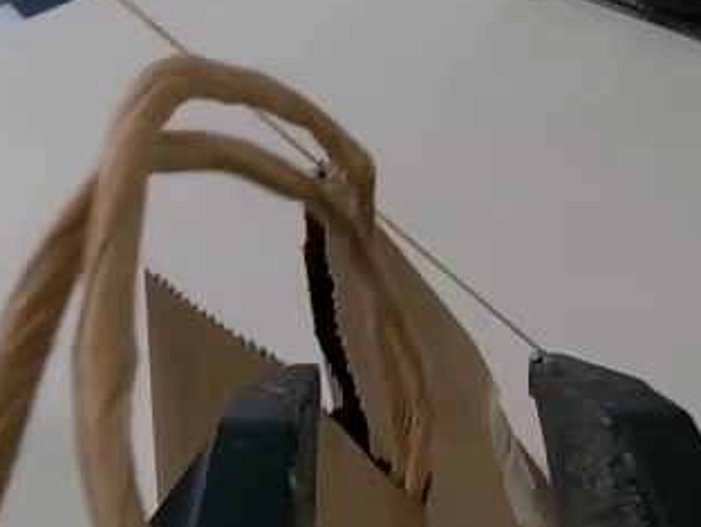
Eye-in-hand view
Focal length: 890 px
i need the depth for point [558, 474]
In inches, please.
3.6 inches
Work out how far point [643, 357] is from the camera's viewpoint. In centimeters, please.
29.9 centimeters
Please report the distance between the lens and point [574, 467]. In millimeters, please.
85 millimeters
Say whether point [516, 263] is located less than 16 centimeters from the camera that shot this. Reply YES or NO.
NO
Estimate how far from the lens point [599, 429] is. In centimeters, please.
7.9 centimeters
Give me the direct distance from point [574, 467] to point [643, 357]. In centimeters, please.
22.8 centimeters
